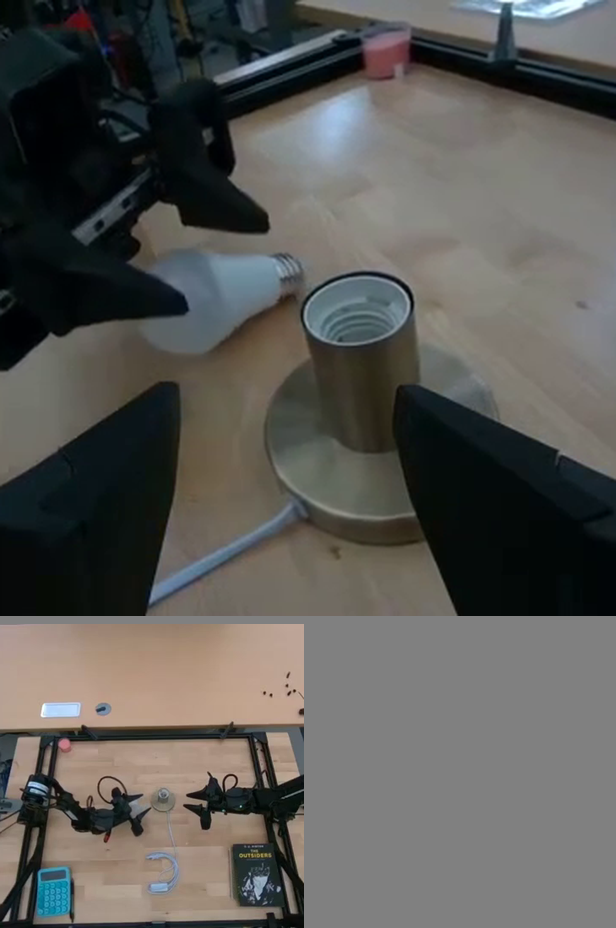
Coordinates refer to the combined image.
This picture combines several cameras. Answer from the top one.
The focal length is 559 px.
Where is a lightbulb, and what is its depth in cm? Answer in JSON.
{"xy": [214, 296], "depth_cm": 29.1}
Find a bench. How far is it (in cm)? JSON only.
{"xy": [570, 224], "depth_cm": 32.6}
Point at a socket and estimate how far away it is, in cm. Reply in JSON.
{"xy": [356, 402], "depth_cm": 21.7}
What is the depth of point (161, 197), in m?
0.323
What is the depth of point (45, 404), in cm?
32.9
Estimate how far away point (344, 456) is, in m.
0.232
